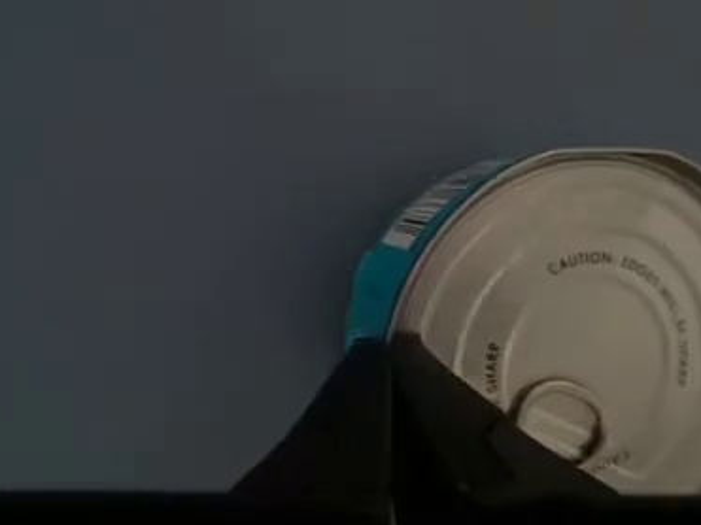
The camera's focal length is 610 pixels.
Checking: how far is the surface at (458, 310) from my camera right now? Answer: 119 millimeters
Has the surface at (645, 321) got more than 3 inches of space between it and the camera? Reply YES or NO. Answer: YES
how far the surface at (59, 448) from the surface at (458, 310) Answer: 108 millimeters
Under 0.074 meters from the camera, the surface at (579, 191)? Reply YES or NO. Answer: NO
